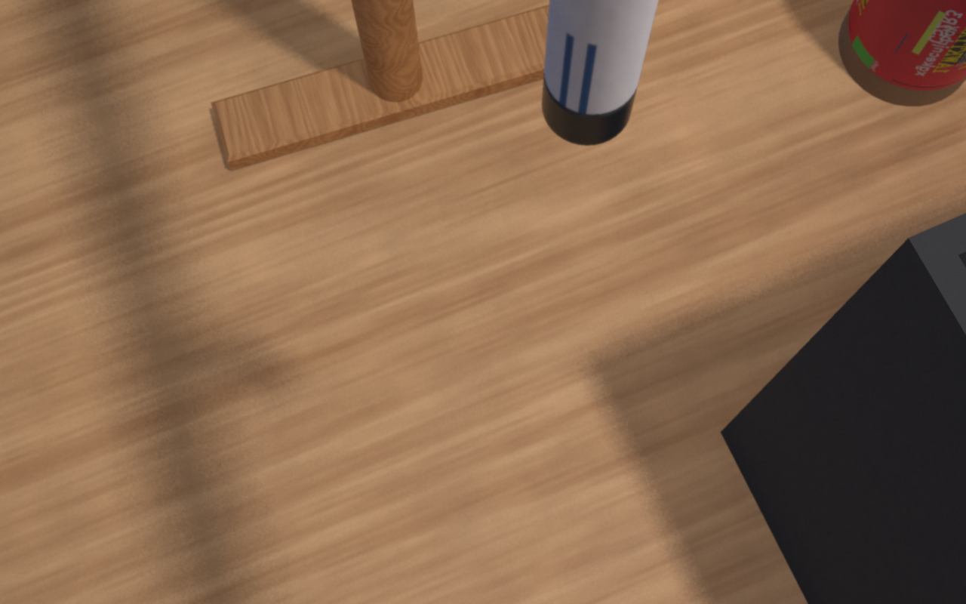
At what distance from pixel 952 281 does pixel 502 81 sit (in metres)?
0.283

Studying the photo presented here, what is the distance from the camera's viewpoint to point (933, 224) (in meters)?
0.482

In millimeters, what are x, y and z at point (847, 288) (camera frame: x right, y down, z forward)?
(152, -6, 474)

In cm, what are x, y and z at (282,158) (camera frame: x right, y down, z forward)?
(-8.8, -6.3, 49.5)

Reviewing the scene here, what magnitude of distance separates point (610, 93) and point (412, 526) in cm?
33.6

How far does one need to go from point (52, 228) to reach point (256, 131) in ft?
0.320

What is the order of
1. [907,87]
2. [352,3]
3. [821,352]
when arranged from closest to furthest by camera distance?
[821,352] < [352,3] < [907,87]

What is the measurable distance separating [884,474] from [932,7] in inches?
8.22

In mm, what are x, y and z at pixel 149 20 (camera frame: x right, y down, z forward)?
(-152, -128, 517)

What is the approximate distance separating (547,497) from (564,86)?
33.3 cm

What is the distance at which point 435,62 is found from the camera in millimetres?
495

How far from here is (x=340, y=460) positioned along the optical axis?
0.455 metres

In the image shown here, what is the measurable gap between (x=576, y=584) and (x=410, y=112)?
21.1 cm

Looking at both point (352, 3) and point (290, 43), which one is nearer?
point (352, 3)

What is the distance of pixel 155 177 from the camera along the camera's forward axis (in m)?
0.494

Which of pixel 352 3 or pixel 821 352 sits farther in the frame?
pixel 352 3

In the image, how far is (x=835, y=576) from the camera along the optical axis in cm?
39.0

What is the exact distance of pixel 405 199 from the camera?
489 millimetres

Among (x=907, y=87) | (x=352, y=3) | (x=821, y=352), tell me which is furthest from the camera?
(x=907, y=87)

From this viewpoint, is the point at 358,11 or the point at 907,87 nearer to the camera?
the point at 358,11

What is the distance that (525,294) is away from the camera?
0.475 m

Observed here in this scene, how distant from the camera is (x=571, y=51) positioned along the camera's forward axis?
0.125m

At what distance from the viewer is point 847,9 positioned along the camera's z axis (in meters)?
0.514
